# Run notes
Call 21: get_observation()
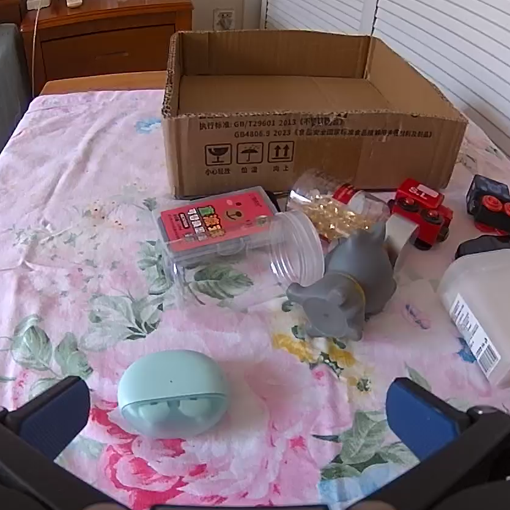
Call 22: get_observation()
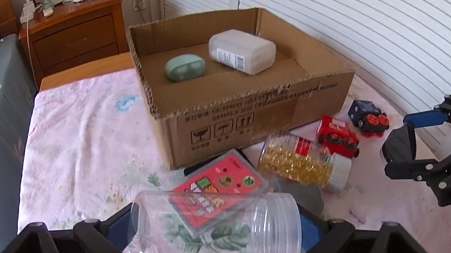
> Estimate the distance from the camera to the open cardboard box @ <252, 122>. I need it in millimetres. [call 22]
It's 264 mm away.
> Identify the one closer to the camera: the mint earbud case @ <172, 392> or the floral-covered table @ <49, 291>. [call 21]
The mint earbud case, it seems.
